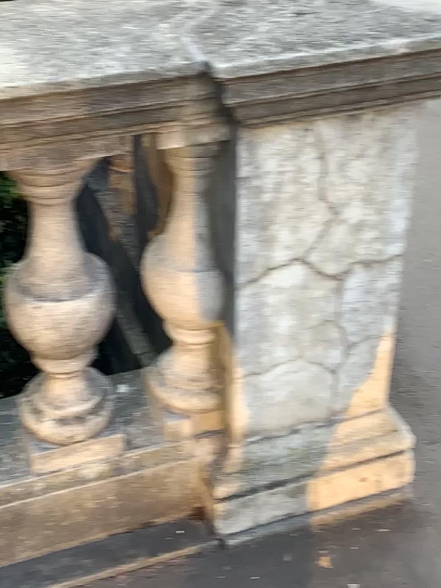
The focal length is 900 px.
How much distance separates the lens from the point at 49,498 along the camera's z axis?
1801 millimetres

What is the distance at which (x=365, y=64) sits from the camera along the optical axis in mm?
1346

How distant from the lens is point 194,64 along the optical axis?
4.17 feet

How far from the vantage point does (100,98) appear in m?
1.28

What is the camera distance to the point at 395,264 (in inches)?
68.7

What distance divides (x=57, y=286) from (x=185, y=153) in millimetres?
326

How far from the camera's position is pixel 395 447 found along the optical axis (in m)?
1.99

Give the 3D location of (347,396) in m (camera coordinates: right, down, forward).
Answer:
(0.26, 0.21, 1.90)

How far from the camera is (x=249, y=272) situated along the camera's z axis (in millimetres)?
1620

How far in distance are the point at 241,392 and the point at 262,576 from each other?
1.23 feet

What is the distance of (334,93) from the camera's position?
55.7 inches

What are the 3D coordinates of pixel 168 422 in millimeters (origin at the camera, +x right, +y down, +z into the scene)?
(-106, 259, 1851)

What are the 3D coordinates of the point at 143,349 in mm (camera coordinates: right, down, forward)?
(-167, 120, 1950)

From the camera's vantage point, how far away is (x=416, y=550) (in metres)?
1.91
